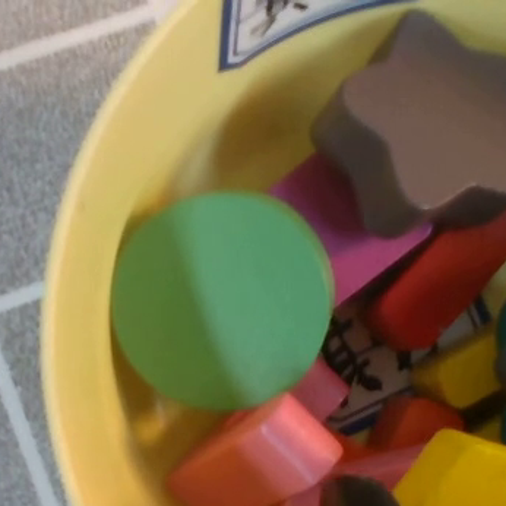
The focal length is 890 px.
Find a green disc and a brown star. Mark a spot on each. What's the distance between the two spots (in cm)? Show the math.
Green disc: at (221, 300), depth: about 13.1 cm
Brown star: at (426, 123), depth: about 13.3 cm
Offset in the image plane: about 4.0 cm
Depth offset = 13.3 - 13.1 = 0.2 cm
Straight-line distance = sqrt(offset in the image plane^2 + depth offset^2) = sqrt(4.0^2 + 0.2^2) = 4.0 cm
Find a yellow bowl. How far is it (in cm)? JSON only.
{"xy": [76, 380], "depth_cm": 11.7}
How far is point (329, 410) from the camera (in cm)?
14.7
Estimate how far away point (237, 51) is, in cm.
13.0
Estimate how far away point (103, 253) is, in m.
0.126
